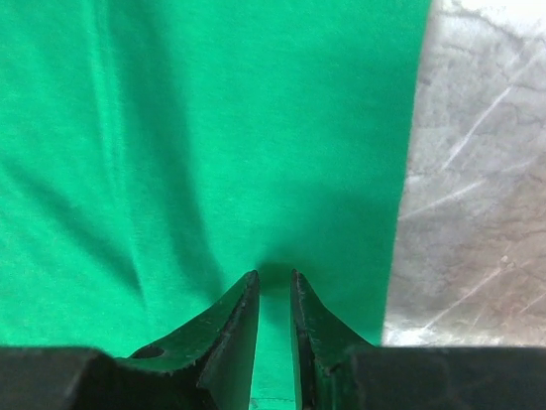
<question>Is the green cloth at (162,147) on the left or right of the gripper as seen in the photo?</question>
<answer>left</answer>
